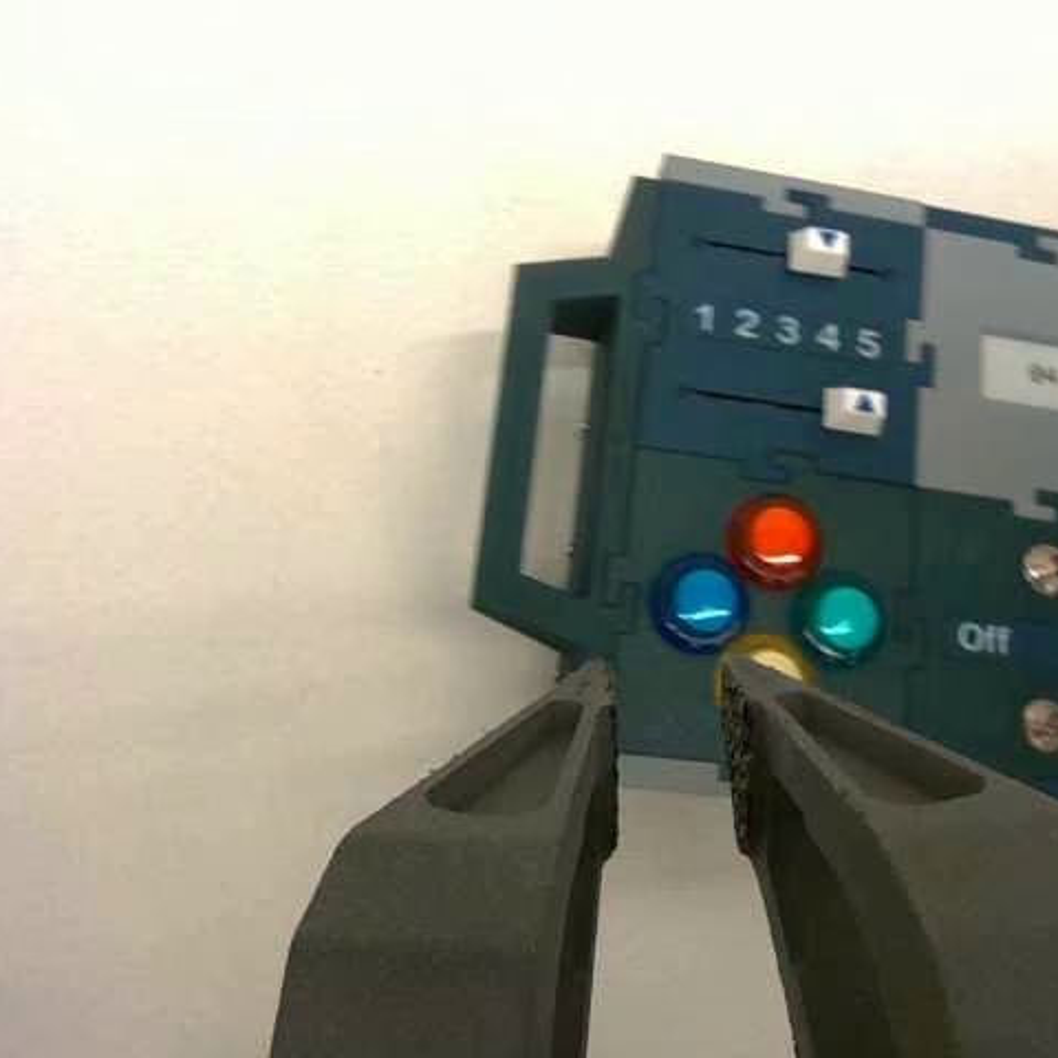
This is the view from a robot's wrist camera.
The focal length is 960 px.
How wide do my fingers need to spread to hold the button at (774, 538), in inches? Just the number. 1.2
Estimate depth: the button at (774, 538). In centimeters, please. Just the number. 31.1
